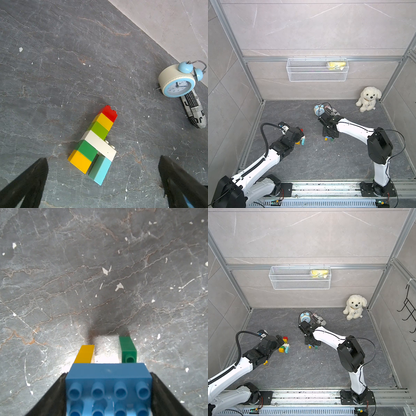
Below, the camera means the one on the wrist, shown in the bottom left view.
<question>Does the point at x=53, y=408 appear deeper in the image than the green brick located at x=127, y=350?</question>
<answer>No.</answer>
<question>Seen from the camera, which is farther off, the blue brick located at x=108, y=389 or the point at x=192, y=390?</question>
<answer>point at x=192, y=390</answer>
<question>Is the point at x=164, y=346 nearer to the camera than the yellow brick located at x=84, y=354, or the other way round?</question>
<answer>yellow brick located at x=84, y=354</answer>
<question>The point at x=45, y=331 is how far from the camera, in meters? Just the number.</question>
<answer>0.157</answer>
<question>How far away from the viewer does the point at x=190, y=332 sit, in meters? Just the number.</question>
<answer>0.148</answer>
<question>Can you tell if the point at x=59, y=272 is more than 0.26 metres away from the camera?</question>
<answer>No.</answer>
